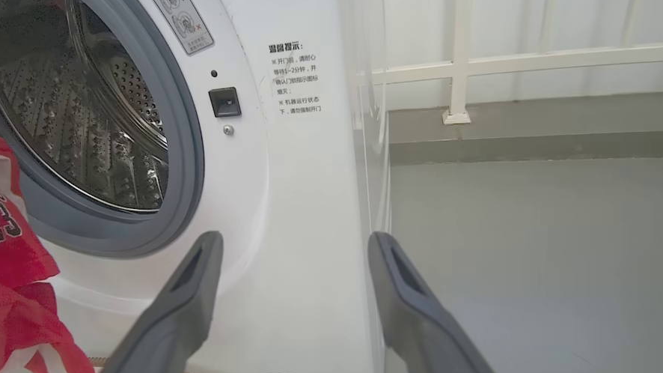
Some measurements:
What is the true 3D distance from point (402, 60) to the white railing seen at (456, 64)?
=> ~0.127 metres
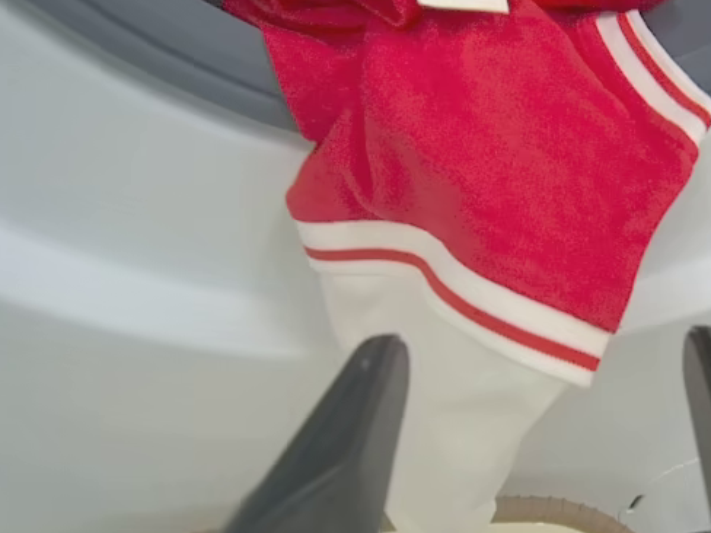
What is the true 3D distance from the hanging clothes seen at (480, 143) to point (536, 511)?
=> ~0.199 metres
